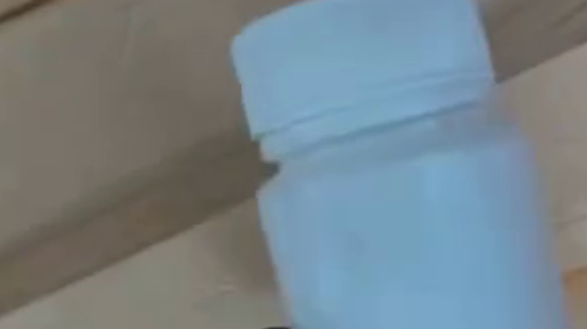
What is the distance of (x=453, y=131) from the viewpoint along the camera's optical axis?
87mm

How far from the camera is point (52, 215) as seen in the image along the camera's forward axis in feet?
0.393

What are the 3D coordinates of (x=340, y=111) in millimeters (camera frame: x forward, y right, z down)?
(89, 7, -7)

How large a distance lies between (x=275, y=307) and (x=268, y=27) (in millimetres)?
49

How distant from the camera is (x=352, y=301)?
88 millimetres

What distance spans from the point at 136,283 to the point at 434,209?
0.191ft

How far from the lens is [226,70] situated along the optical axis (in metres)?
0.117

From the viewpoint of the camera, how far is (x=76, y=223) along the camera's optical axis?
11.9 cm

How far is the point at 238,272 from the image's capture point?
0.383ft

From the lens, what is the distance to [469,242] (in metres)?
0.085

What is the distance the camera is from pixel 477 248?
8.5cm

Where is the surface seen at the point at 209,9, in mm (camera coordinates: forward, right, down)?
(118, -13, -26)

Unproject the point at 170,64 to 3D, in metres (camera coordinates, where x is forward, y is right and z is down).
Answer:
(0.118, -0.020, -0.017)

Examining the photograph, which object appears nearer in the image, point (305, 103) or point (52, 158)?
point (305, 103)

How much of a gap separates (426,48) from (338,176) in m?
0.021

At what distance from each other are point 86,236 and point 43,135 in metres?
0.018

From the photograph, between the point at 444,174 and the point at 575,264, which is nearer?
the point at 444,174

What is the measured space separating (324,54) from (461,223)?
1.14 inches

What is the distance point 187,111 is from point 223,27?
1.5cm

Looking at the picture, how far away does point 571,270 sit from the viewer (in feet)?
0.365
